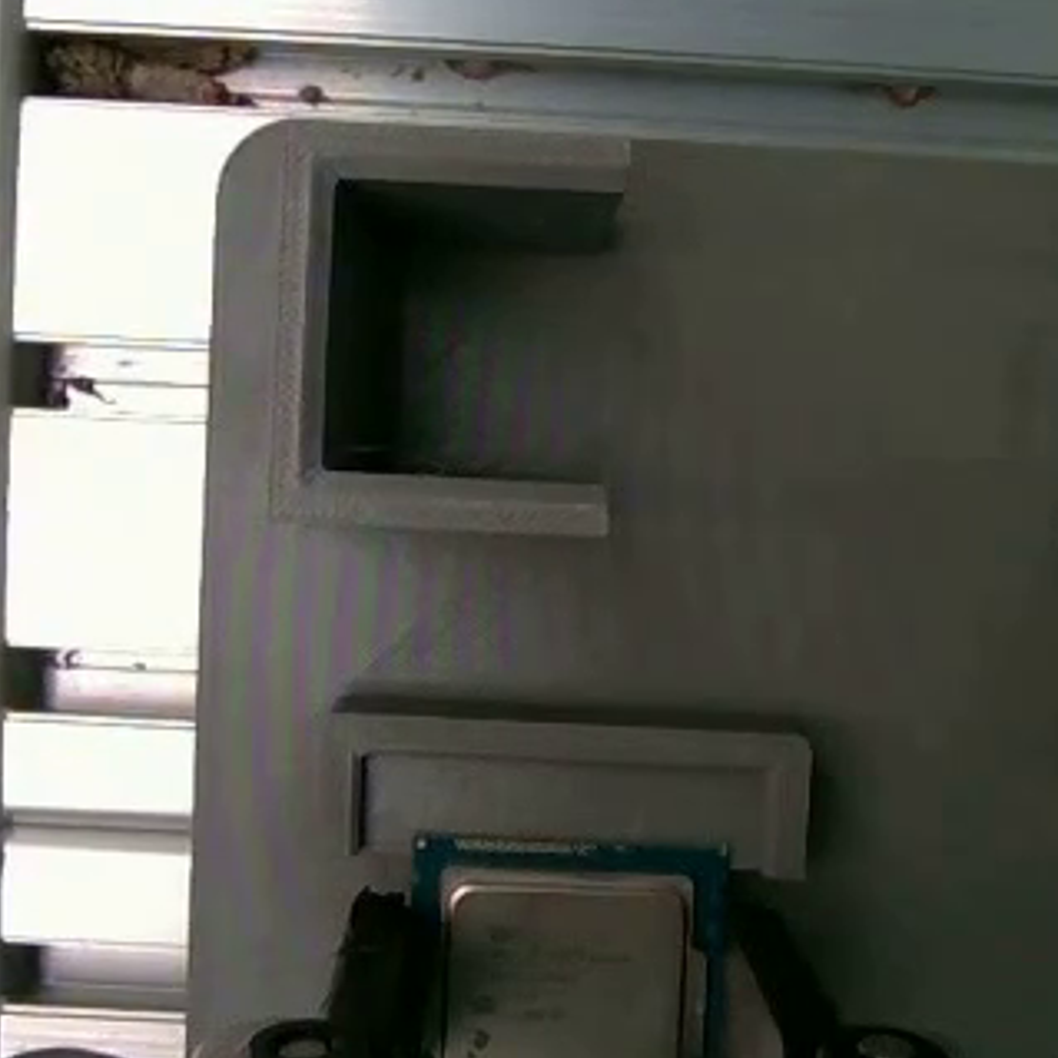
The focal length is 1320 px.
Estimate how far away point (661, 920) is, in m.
0.156
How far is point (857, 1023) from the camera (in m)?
0.169
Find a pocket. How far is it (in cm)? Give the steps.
Position in the image: (585, 784)
Edge pixels: (335, 795), (806, 820)
Size in pixels = √((806 − 335)² + (820 − 795)²) = 472 px
Physical size ≈ 5.6 cm
Depth = focal length × physical size ÷ size in pixels = 1320 × 5.6 ÷ 472 = 15.7 cm
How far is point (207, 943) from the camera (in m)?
0.167
